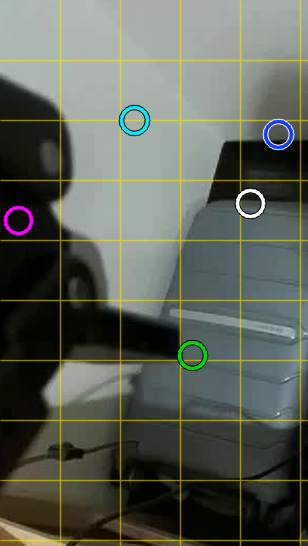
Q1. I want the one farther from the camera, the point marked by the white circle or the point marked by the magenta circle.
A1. The point marked by the white circle is the more distant one.

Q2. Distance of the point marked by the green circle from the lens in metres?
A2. Roughly 1.33 m from the viewpoint.

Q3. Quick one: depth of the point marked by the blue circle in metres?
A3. Around 1.48 m.

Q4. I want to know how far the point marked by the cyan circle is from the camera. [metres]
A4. I'd say 1.35 m.

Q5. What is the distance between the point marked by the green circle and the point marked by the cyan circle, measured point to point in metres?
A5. Straight line: 0.40 m.

